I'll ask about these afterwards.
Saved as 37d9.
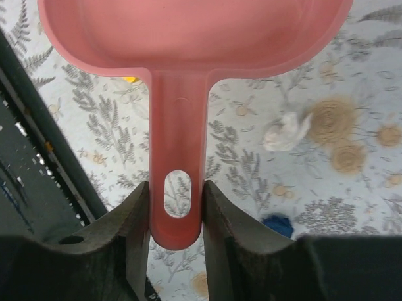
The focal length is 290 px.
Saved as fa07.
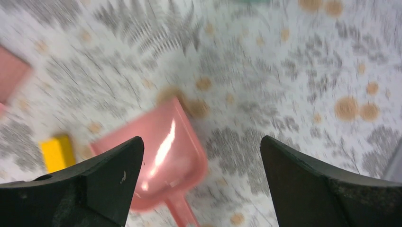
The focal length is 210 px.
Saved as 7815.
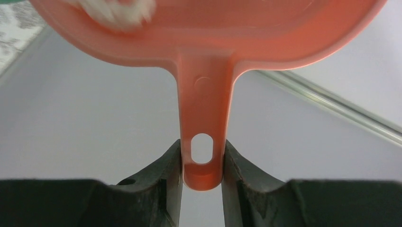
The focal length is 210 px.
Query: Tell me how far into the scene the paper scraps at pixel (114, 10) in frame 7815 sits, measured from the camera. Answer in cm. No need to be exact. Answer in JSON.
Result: {"value_cm": 9}
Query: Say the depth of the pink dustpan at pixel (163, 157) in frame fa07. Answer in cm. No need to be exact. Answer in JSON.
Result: {"value_cm": 31}
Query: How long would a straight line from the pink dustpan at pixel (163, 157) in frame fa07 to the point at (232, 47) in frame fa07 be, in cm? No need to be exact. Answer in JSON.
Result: {"value_cm": 20}
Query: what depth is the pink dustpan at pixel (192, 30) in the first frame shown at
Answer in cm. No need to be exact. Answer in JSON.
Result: {"value_cm": 15}
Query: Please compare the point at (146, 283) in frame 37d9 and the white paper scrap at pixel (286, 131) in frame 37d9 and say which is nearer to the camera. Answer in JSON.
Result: {"value": "white paper scrap at pixel (286, 131) in frame 37d9"}
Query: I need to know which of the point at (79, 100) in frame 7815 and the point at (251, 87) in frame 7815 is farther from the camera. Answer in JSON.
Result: {"value": "point at (251, 87) in frame 7815"}
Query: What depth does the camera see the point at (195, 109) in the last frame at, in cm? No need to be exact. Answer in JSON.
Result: {"value_cm": 10}
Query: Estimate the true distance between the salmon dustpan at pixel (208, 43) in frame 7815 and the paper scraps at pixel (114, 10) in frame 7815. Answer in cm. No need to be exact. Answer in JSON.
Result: {"value_cm": 5}
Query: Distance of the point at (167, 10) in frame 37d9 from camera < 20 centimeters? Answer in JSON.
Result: {"value": true}
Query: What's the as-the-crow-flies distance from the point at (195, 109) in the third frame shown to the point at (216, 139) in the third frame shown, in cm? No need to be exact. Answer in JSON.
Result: {"value_cm": 2}
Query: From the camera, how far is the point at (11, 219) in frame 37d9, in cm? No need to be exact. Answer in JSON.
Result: {"value_cm": 30}
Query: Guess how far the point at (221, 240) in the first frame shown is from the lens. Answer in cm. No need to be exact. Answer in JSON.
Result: {"value_cm": 7}
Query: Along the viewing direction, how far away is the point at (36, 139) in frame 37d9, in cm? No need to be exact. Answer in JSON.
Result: {"value_cm": 28}
